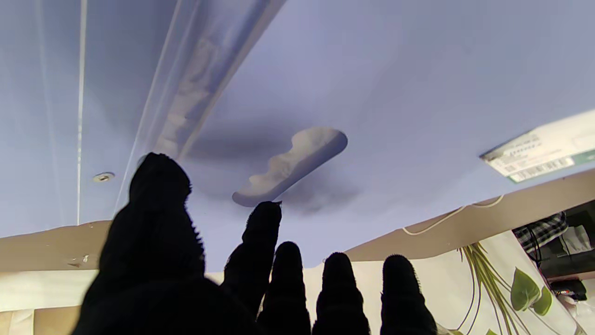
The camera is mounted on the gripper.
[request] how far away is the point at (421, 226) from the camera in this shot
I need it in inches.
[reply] The point at (421, 226) sits about 13.3 in away.
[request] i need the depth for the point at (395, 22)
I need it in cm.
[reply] Close to 7.8 cm.
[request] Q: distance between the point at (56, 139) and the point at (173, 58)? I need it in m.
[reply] Somewhere around 0.093 m.
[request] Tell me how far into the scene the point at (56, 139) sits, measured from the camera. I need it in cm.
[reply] That's 13.9 cm.
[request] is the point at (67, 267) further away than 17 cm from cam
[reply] yes
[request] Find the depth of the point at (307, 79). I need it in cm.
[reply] Maybe 9.9 cm.
